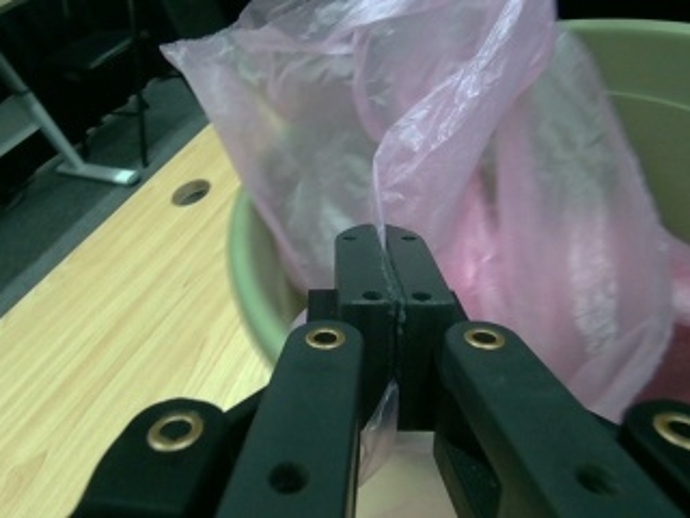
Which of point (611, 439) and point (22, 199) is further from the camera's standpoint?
point (22, 199)

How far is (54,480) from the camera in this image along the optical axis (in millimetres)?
337

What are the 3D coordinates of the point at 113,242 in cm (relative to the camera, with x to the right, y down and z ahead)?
(-26.3, -1.8, 52.5)

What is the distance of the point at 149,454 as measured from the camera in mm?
54

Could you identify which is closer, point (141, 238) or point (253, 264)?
point (253, 264)

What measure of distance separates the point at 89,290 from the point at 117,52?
5.253 feet

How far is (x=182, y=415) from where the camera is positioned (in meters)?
0.060

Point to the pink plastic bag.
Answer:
(484, 184)

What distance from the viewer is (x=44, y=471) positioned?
0.344 metres

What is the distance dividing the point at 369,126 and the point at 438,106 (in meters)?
0.028

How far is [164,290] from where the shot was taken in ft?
1.482

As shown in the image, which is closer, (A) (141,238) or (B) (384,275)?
(B) (384,275)

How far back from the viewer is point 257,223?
0.177m

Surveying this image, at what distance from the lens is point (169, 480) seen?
5.1cm

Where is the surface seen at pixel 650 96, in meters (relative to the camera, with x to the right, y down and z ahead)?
(0.138, -0.074, 0.212)

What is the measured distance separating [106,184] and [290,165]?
2.016m

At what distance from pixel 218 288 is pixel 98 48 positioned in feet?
5.780

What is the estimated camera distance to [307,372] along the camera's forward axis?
66mm
